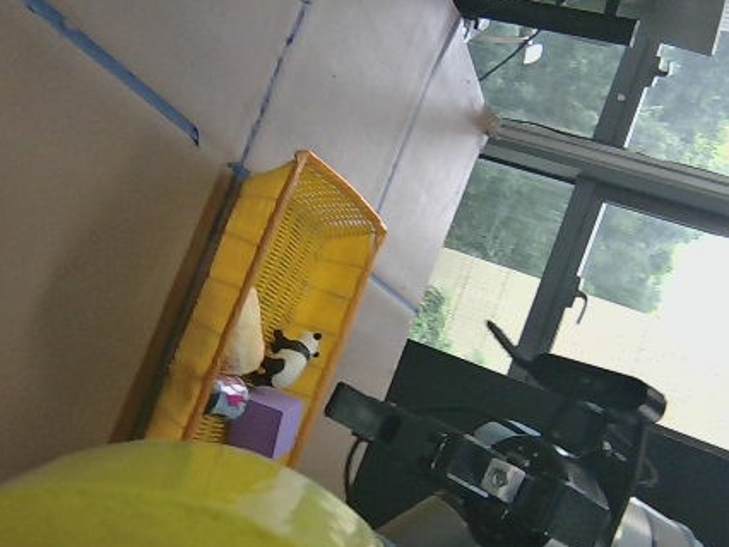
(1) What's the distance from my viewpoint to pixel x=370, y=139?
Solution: 105.1 cm.
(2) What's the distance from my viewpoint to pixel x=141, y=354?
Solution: 71.6 cm.
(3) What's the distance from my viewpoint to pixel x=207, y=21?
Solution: 65.4 cm.
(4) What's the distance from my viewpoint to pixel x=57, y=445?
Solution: 64.5 cm.
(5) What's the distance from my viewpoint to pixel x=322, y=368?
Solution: 97.9 cm.
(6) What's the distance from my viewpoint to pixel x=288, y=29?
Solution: 77.4 cm.
